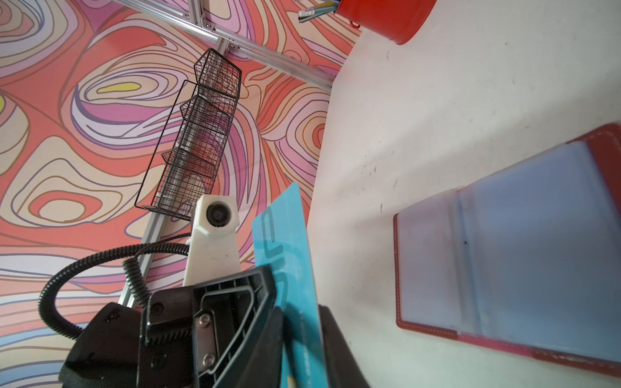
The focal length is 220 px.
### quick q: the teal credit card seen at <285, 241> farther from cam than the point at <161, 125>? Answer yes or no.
no

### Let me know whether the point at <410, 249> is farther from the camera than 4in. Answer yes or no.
yes

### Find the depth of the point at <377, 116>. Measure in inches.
14.1in, roughly.

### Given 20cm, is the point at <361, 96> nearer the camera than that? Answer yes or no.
no

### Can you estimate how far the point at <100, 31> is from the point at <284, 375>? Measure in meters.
Best guess: 0.893m.

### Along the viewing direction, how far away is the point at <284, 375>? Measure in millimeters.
Roughly 83mm.

